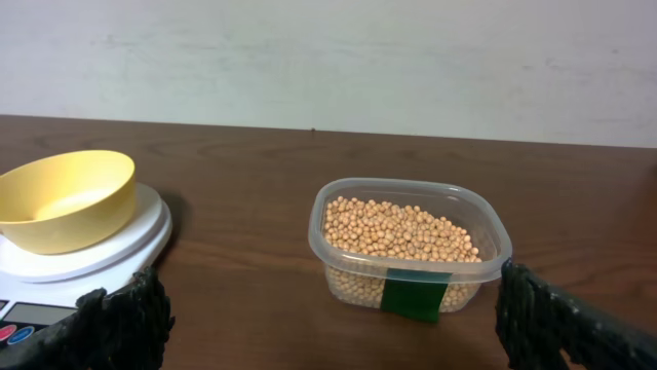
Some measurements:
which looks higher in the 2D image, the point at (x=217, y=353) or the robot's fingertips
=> the robot's fingertips
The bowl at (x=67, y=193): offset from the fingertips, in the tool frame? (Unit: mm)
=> 262 mm to the left; 77 mm down; 225 mm forward
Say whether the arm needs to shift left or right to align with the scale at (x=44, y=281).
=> left
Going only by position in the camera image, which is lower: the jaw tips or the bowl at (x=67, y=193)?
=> the jaw tips
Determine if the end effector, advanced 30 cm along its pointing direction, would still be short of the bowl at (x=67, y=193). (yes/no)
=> no
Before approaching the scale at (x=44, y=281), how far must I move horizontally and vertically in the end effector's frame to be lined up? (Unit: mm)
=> 233 mm to the left; 116 mm down
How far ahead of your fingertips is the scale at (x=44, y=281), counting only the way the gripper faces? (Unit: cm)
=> 14 cm
